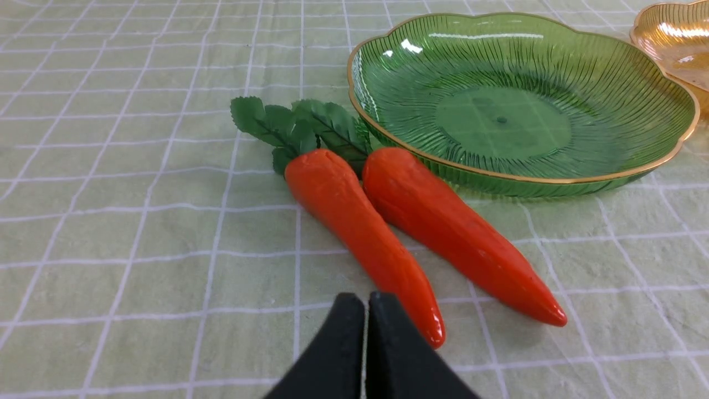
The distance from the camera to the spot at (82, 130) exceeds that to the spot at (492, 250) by 121 millimeters.
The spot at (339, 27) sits 531 millimeters from the camera.
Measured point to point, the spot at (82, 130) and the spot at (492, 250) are 316 millimeters apart.
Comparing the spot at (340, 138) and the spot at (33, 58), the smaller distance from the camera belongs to the spot at (340, 138).
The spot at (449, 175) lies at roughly 312 millimeters from the camera.
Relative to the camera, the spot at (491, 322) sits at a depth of 258 millimeters.
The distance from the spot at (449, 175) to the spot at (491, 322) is 96 millimeters.
